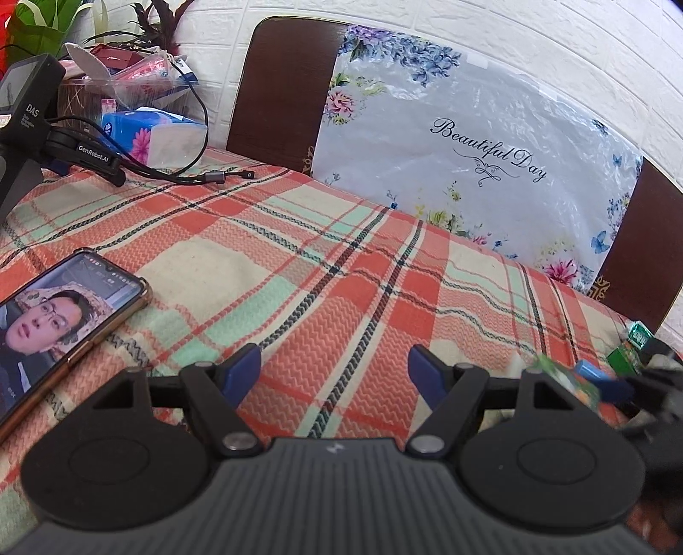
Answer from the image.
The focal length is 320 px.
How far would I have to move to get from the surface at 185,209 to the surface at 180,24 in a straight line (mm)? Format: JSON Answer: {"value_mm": 487}
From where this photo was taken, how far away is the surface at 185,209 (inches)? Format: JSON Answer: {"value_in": 10.1}
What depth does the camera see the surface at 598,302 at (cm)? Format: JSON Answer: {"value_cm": 34.2}
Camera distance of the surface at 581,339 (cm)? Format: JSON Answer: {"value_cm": 24.4}
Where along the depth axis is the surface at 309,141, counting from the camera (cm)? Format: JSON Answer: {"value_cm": 43.0}
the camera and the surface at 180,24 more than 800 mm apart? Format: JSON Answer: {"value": false}
